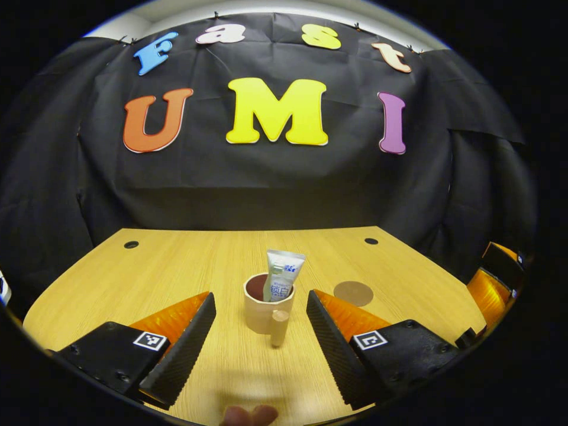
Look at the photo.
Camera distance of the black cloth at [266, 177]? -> 58.4 centimeters
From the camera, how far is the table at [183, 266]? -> 37.8 centimeters
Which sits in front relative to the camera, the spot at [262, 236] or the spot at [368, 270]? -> the spot at [368, 270]
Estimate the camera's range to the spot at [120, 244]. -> 41.3 centimeters
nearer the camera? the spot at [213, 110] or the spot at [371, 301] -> the spot at [371, 301]
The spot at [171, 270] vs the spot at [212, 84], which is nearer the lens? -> the spot at [171, 270]
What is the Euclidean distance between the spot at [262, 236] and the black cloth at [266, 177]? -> 21.0 centimeters
